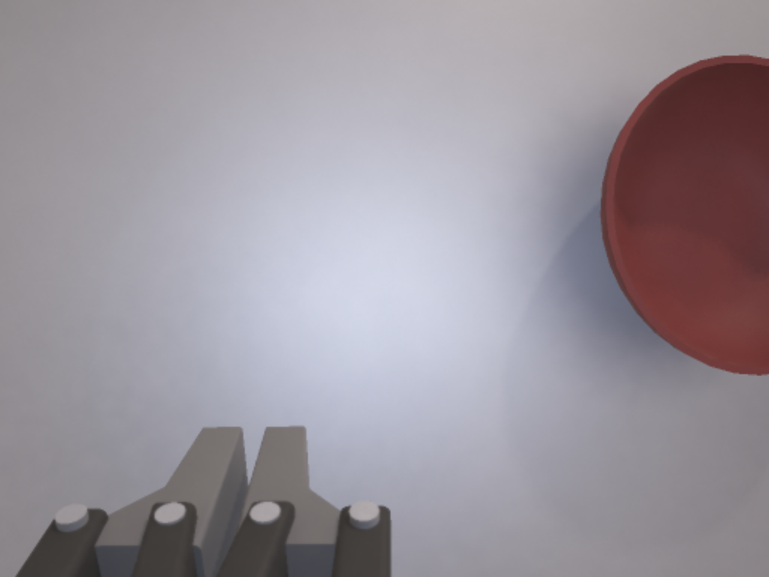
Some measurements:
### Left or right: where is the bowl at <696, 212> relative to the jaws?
right

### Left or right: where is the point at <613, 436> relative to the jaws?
right

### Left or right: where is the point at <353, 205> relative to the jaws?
right

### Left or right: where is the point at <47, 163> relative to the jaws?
left

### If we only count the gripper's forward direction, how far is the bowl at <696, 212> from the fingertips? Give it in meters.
0.167

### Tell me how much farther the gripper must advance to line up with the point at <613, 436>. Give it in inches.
4.9

